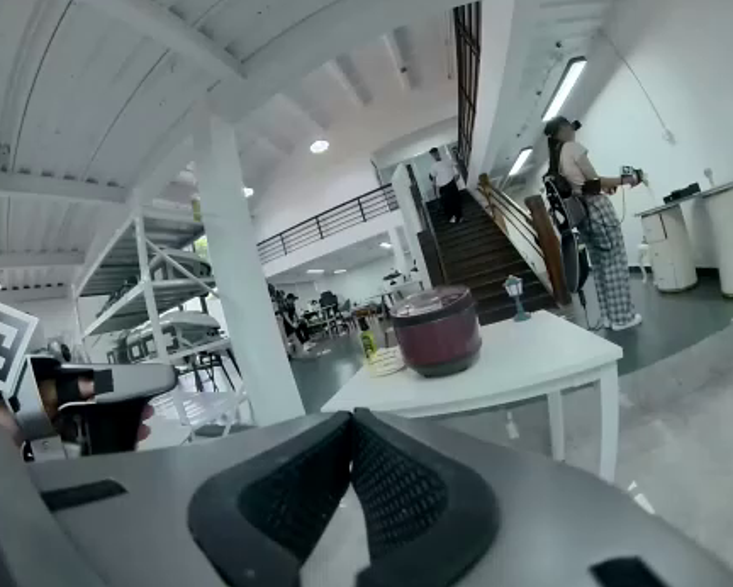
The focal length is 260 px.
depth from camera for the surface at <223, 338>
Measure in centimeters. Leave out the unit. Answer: 159.9
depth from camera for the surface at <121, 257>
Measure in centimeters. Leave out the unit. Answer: 145.4
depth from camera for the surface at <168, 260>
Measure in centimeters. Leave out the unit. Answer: 128.2
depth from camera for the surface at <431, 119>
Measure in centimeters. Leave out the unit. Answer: 643.2
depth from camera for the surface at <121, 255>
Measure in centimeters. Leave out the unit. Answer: 143.4
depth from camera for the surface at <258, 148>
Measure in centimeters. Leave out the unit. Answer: 676.7
